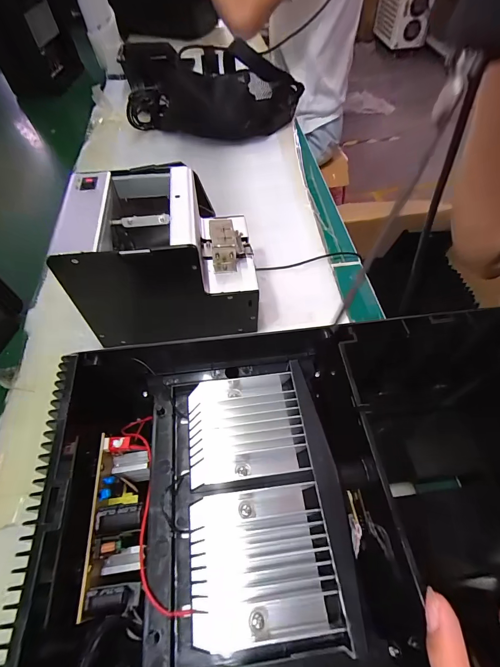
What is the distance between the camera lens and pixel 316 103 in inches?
40.89

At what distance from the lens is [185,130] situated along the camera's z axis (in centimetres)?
66.0

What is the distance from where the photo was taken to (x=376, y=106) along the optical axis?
2.348 m

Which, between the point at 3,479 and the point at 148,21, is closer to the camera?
the point at 3,479

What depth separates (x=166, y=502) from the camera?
0.632ft

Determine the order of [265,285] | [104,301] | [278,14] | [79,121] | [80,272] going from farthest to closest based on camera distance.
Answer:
[79,121], [278,14], [265,285], [104,301], [80,272]

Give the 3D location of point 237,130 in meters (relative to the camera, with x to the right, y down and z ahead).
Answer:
(-0.024, -0.396, 0.639)

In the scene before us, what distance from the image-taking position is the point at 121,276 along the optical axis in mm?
294

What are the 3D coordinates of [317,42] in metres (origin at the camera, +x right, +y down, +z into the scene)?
(0.183, -0.790, 0.889)

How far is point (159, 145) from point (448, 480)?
2.280ft

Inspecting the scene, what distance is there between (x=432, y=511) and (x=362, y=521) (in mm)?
106

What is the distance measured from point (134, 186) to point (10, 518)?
334 mm

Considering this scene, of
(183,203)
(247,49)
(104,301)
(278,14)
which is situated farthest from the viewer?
(278,14)

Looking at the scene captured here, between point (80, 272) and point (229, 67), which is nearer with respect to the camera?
point (80, 272)

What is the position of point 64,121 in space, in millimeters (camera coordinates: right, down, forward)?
(-515, -588, 908)

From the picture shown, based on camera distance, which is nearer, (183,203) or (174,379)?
(174,379)

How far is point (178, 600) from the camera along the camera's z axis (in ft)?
0.587

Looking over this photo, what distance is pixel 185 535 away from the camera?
195mm

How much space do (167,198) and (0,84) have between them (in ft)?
3.967

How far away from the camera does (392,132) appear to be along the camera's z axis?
7.400 feet

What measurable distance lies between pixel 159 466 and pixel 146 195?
0.925 feet

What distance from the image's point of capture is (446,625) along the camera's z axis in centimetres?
12.5

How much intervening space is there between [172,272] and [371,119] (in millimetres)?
2612
